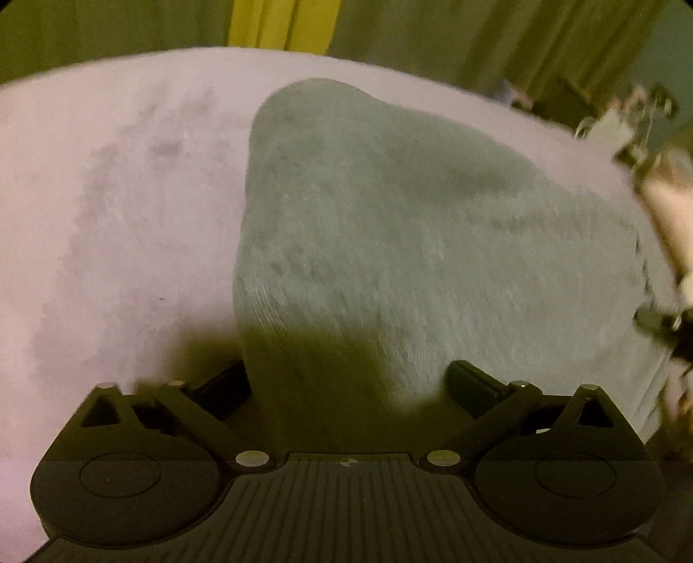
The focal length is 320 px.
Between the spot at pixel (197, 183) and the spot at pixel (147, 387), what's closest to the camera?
spot at pixel (147, 387)

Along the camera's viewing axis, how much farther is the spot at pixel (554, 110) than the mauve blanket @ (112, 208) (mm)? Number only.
1032

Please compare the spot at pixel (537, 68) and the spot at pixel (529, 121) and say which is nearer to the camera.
spot at pixel (529, 121)

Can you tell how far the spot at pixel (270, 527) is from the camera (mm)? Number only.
42

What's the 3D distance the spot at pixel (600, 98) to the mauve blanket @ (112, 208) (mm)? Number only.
1904

